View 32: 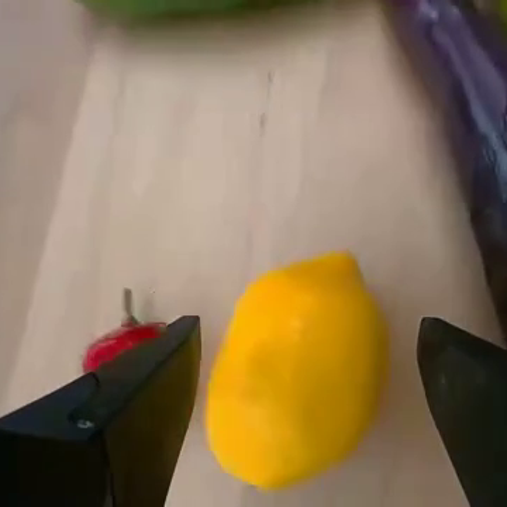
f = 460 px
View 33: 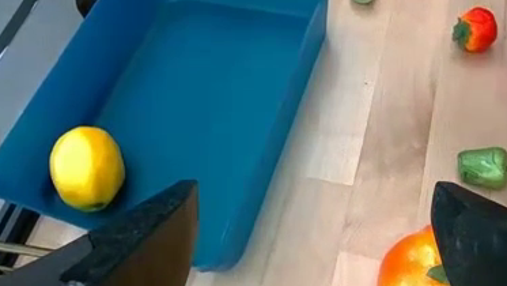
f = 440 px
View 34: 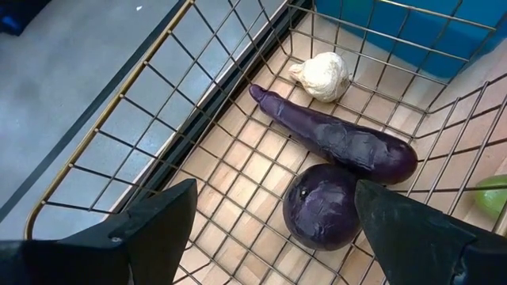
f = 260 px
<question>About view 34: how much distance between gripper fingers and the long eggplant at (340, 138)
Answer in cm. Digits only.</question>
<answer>12</answer>
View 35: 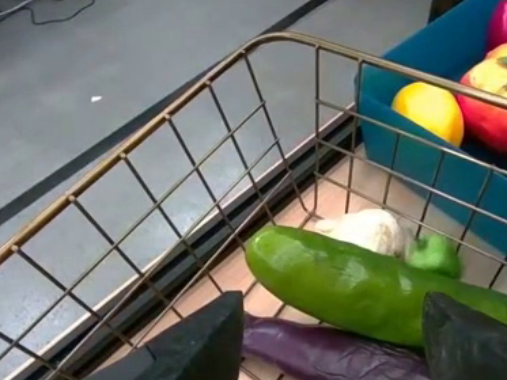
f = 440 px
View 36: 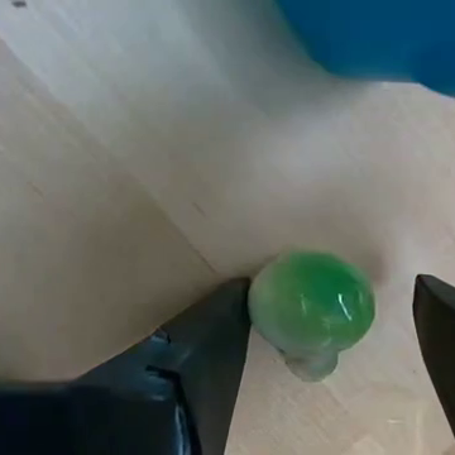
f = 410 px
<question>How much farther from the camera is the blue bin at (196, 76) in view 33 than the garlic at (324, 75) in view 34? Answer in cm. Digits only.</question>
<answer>16</answer>
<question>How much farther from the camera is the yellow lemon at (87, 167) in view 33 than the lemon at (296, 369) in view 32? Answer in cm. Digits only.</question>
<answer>19</answer>
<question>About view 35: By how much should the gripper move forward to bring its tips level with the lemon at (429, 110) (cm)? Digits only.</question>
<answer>21</answer>
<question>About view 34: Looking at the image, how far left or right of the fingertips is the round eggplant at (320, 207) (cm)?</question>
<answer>4 right</answer>
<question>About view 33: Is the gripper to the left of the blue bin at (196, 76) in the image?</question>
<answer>no</answer>
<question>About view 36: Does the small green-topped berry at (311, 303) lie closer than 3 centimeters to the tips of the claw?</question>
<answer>yes</answer>
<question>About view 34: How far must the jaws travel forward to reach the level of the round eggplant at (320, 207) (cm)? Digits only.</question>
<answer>6</answer>
